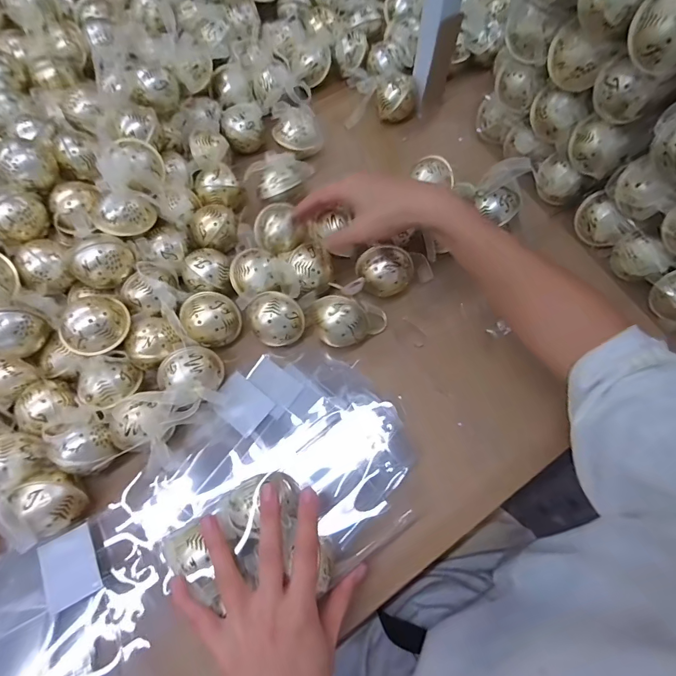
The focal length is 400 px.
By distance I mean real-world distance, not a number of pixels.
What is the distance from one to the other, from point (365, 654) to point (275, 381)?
1.065 feet

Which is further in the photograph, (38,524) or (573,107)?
(573,107)

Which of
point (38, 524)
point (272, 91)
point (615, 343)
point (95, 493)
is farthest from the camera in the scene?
point (272, 91)

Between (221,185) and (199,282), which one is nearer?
(199,282)

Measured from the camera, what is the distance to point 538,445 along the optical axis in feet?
1.249

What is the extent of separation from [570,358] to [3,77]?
67.0 centimetres

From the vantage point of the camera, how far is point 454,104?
1.821ft

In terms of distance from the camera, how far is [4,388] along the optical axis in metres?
0.392

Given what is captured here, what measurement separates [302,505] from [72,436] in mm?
219

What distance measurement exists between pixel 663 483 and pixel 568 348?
0.379 ft

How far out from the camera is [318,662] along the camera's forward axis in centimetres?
27.8

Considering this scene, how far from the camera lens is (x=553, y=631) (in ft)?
0.870

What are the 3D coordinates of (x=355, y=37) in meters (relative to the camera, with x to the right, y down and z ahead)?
(0.024, -0.406, 0.543)

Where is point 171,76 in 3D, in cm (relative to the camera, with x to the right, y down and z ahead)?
(-19.5, -30.6, 47.2)

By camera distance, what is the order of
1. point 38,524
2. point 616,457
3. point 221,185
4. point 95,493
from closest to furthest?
1. point 616,457
2. point 38,524
3. point 95,493
4. point 221,185

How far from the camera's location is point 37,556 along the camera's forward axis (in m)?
0.359

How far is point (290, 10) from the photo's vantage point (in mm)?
579

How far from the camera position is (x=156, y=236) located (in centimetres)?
44.1

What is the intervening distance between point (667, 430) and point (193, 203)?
1.600 ft

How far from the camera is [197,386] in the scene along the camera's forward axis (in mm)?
378

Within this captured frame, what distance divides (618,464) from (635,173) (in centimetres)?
27.8

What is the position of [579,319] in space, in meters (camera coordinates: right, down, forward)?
(0.194, -0.015, 0.325)
